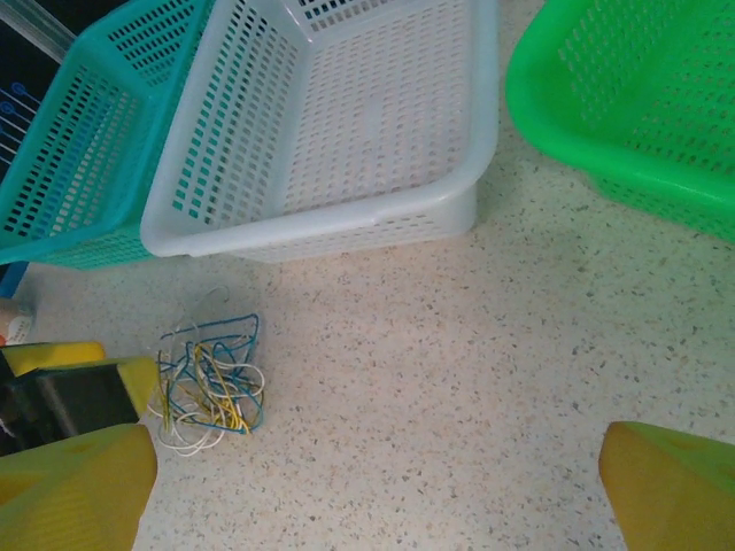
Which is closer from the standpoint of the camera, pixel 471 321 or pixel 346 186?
pixel 471 321

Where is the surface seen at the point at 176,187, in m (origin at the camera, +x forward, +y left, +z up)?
(0.354, 0.152, 0.073)

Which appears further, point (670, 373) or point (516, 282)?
point (516, 282)

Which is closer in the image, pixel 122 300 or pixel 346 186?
pixel 346 186

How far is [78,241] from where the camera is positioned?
0.37m

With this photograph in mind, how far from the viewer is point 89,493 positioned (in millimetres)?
75

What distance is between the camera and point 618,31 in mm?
268

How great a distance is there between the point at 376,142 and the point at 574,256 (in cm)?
19.8

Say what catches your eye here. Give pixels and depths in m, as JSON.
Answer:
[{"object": "green basket", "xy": [643, 103], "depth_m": 0.287}]

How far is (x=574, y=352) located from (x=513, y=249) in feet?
0.26

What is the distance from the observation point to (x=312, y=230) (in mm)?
253

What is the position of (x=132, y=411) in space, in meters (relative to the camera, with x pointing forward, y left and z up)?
(0.253, 0.134, -0.074)

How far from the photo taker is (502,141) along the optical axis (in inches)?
13.54

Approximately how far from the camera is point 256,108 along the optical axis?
0.43 meters

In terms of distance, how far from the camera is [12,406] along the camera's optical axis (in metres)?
0.22

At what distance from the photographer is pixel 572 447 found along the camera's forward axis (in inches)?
9.60

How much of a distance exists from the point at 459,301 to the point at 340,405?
11.1 centimetres

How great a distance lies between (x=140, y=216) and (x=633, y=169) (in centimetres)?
35.0
